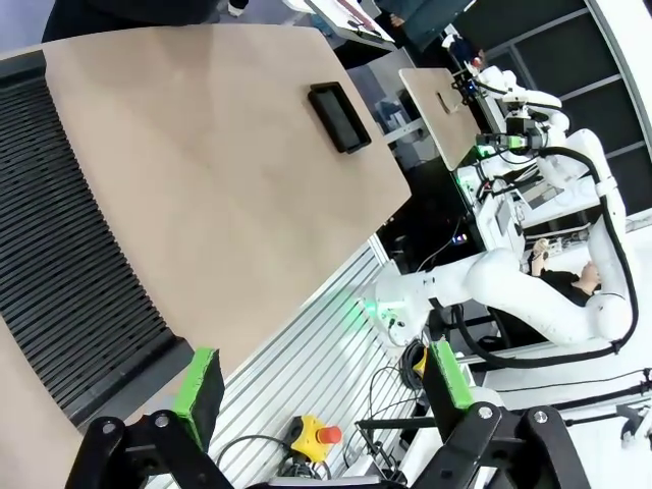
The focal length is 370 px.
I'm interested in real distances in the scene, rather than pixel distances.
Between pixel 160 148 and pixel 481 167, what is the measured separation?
1.785m

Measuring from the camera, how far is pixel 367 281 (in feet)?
3.445

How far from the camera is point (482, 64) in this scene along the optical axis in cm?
368.0

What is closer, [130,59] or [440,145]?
[130,59]

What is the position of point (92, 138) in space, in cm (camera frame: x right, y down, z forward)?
(-32.9, -15.8, 43.3)

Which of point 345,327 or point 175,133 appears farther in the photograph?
point 345,327

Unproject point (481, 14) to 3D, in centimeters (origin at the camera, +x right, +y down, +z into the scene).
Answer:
(190.0, -287.0, 357.9)

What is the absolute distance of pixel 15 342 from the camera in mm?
293

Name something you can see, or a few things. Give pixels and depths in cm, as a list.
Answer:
- red button (332, 435): 67.0 cm

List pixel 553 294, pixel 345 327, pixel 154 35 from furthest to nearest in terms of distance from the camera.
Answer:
pixel 345 327
pixel 553 294
pixel 154 35

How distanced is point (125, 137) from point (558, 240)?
553.4 centimetres

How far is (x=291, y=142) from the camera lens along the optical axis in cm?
74.6

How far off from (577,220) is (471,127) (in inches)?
126.80

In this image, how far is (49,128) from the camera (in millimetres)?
366

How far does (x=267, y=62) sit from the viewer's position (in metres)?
0.763

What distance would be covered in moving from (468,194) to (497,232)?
0.426 m

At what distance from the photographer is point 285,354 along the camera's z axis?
77.5 cm

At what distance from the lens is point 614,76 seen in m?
3.076
